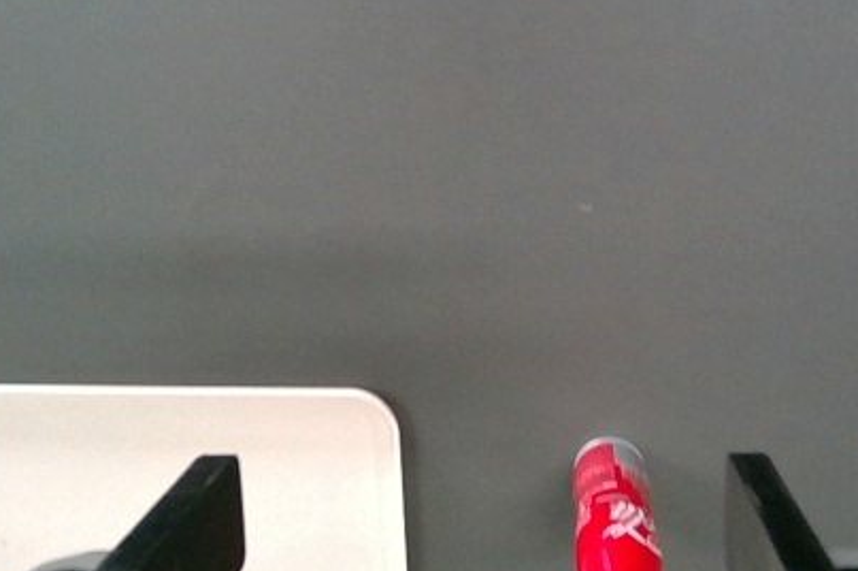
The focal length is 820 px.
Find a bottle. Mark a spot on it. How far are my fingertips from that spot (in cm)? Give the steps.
Where the fingertips would meet: at (476, 468), depth ≈ 15.5 cm
Bottle: at (618, 559), depth ≈ 47.1 cm
Ahead = object depth − fingertip depth = 47.1 − 15.5 = 31.6 cm
Right of the fingertips ≈ 6.2 cm
Down from the fingertips ≈ 16.2 cm
Straight-line distance = √(ahead² + right² + down²) = √(31.6² + 6.2² + 16.2²) = 36.0 cm
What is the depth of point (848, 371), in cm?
58.0
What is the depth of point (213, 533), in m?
0.132
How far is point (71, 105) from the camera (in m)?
0.555
